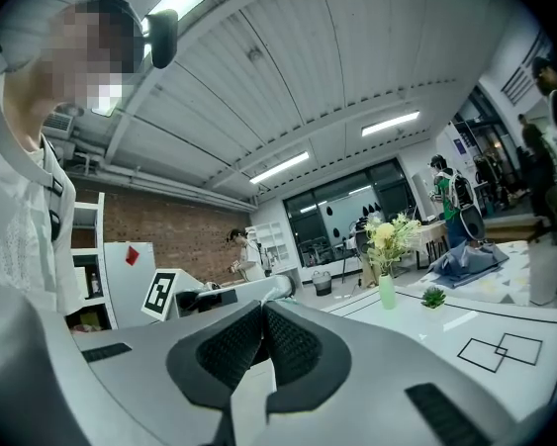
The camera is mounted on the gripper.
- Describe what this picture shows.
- A wide-angle view past a gripper's dark jaws shows a white table with a vase of flowers, a small green plant and a crumpled blue cloth, in a workshop-like room with several people.
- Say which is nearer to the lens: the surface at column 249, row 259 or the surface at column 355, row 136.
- The surface at column 249, row 259
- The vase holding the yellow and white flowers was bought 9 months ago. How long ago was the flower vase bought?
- 9 months ago
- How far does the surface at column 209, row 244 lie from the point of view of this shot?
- 2.82 m
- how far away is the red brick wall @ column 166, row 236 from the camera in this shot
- 2.03 m
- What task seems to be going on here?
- Unclear; perhaps handling items on a table
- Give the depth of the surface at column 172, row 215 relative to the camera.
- 2.25 m
